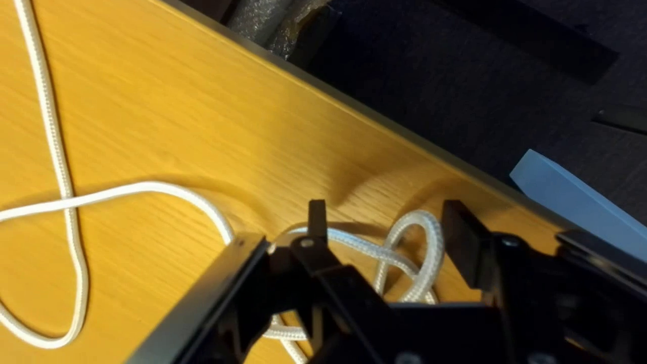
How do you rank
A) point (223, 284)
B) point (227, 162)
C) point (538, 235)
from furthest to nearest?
point (227, 162)
point (538, 235)
point (223, 284)

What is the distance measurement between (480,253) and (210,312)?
9.0cm

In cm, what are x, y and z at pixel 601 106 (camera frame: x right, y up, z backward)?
(59.0, 16.3, -79.0)

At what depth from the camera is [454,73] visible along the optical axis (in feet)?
2.73

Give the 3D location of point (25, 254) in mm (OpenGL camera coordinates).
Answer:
(-196, -47, -243)

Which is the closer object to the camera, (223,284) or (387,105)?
(223,284)

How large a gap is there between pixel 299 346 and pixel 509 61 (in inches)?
31.49

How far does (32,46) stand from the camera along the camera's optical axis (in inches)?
7.54

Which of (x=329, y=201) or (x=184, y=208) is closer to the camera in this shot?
(x=329, y=201)

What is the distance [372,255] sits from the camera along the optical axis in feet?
0.59

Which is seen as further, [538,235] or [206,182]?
[206,182]

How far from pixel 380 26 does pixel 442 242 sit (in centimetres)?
78.0

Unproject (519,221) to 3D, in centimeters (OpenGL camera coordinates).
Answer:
(8.8, -1.7, -16.7)

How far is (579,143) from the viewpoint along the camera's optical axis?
2.693 feet

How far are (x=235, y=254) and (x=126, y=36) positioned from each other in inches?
5.29

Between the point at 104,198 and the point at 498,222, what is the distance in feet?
0.68

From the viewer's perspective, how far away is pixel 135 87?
0.19 meters

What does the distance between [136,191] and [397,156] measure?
0.466 ft

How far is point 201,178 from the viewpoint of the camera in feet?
0.64

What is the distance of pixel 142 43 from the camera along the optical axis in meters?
0.18

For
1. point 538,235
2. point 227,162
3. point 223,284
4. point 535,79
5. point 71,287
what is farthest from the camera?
point 535,79

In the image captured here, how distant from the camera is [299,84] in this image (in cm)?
17.0

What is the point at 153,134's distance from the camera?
194 millimetres
